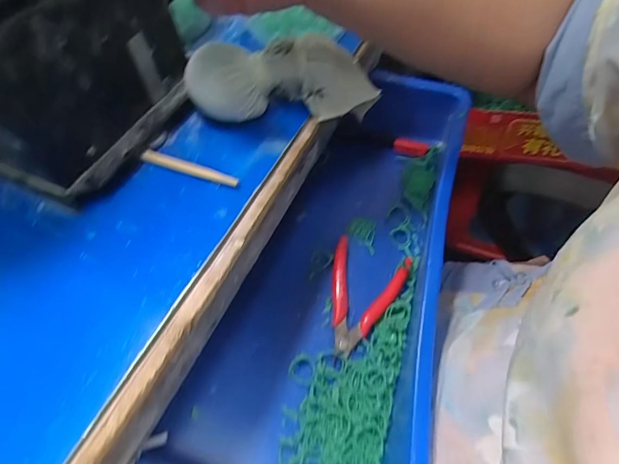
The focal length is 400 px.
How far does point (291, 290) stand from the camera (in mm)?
392

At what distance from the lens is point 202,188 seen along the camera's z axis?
285 millimetres

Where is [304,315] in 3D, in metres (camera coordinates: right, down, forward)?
(-0.005, 0.080, 0.385)

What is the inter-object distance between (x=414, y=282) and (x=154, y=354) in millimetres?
255

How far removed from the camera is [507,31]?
34.6 centimetres

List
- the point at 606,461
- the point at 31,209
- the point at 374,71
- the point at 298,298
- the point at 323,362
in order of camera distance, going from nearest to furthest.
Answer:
the point at 606,461, the point at 31,209, the point at 323,362, the point at 298,298, the point at 374,71

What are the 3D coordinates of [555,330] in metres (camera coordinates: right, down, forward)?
(0.125, 0.050, 0.203)

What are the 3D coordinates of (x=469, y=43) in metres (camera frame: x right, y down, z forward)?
(0.139, -0.163, 0.346)

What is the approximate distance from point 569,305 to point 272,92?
0.808 ft

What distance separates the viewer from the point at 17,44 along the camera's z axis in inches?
8.23

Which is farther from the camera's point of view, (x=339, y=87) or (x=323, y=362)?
(x=323, y=362)

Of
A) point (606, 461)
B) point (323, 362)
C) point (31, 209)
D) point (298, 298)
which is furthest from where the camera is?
point (298, 298)

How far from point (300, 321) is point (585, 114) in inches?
11.30

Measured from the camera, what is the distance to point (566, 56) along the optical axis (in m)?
0.28

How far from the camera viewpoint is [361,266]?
407mm

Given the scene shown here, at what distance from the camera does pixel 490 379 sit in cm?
27.2

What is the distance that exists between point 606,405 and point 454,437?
0.402ft

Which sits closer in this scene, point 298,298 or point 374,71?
point 298,298

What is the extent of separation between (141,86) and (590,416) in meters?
0.34

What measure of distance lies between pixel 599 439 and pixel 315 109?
0.26 m

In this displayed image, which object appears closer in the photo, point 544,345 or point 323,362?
point 544,345

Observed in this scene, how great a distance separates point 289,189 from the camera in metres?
0.32

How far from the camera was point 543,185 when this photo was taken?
1.521ft
